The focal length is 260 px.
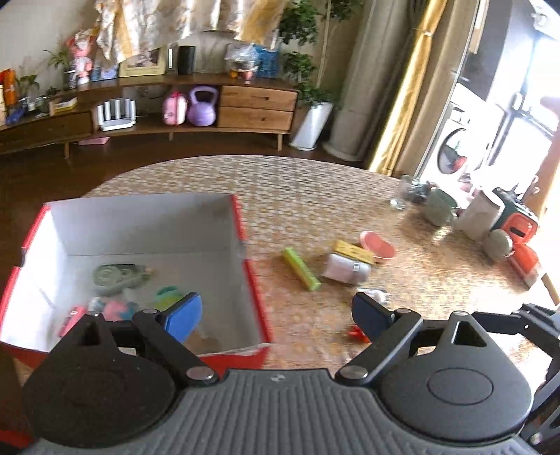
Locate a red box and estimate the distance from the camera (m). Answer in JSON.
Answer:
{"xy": [252, 280], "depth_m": 0.244}

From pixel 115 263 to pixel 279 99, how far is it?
1.564 meters

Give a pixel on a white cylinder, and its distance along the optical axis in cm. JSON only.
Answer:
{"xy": [344, 269], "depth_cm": 38.0}

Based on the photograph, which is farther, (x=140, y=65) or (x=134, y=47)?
(x=140, y=65)

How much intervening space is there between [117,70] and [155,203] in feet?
5.716

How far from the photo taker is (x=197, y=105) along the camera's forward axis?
147.1 cm

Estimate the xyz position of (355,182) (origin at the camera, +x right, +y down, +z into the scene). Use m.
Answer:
(0.208, -0.134, 0.674)

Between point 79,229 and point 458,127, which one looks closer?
point 79,229

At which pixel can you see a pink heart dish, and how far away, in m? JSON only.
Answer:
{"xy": [377, 245], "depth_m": 0.479}

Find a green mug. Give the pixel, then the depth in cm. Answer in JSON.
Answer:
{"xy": [439, 207], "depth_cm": 56.7}

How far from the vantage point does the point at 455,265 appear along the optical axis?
0.503 m

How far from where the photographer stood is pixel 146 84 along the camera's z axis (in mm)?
1283

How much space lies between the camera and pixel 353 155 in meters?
1.933

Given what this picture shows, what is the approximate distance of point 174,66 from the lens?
1443 millimetres

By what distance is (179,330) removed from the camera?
0.338 feet

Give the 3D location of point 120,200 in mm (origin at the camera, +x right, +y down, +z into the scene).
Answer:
(-206, -42, 297)

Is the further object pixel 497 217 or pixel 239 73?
pixel 239 73

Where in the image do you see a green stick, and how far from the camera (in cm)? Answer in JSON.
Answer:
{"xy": [301, 268], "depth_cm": 39.5}

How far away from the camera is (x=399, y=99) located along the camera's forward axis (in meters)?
1.462

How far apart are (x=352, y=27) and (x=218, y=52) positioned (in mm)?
995

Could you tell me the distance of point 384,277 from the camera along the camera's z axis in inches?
17.03

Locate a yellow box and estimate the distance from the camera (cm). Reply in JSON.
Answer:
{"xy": [354, 251], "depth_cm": 42.0}

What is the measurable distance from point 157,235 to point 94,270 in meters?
0.118
